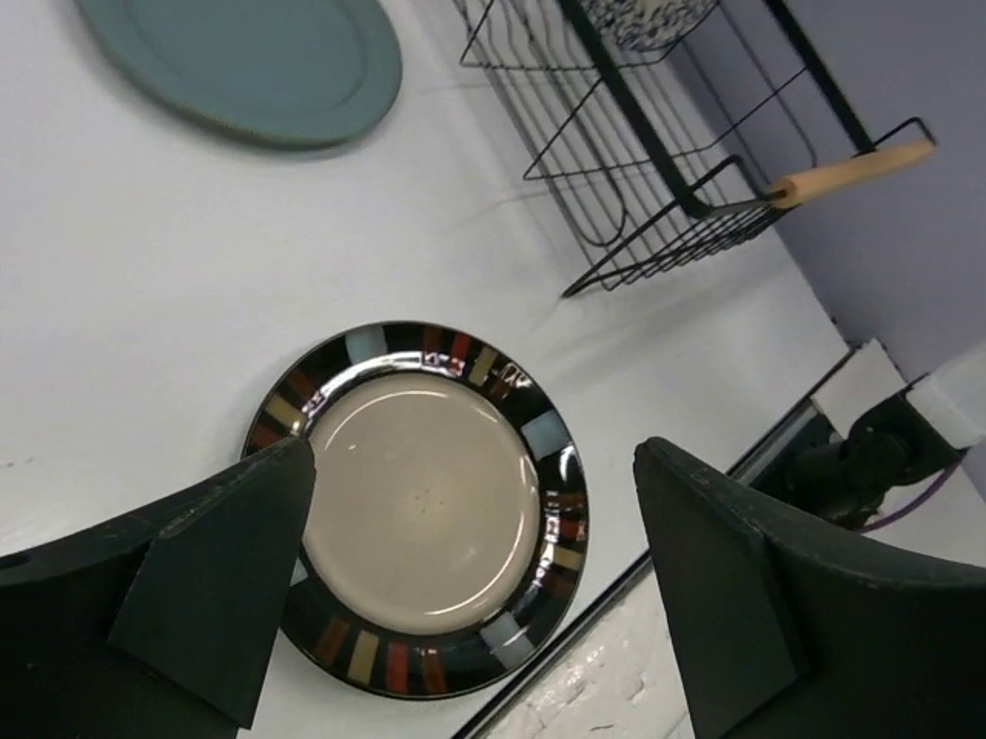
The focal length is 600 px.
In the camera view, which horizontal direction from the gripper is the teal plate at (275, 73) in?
left
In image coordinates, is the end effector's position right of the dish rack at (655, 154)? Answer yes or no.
No
